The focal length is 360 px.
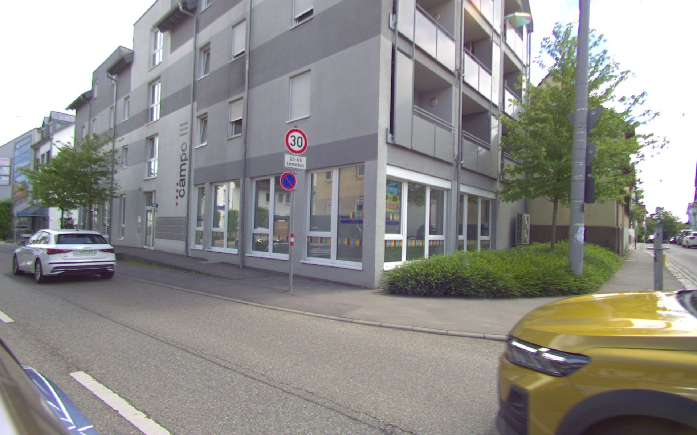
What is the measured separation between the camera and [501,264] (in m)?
8.62

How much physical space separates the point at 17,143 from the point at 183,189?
42072mm

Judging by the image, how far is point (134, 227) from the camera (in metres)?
20.0

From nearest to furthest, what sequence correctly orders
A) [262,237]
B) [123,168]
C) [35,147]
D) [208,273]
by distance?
[208,273] < [262,237] < [123,168] < [35,147]

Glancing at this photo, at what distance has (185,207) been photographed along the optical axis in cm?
1575

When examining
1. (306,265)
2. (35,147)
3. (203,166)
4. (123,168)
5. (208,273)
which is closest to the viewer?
(306,265)

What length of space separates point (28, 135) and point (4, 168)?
457 centimetres

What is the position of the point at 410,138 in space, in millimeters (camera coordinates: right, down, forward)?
(1791, -2014, 9666)

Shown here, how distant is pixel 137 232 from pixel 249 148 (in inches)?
434

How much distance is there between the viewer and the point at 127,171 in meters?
21.0

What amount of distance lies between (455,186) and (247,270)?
7.35 metres

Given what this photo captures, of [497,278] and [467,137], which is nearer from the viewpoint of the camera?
[497,278]

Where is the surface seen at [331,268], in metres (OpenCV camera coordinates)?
(-0.29, 1.34, 9.60)

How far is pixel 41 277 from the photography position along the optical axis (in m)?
9.17

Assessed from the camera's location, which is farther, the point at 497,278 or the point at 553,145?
the point at 553,145

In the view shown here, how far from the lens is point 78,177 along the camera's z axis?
17549 millimetres

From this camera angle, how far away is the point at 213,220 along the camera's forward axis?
1452 cm

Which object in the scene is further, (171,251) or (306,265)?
(171,251)

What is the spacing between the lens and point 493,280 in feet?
25.8

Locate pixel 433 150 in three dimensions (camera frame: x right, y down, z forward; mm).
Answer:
(2648, -1851, 10552)

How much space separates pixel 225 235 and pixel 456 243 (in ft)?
27.3

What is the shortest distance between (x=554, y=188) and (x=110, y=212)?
24.3m

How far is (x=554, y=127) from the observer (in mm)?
13063
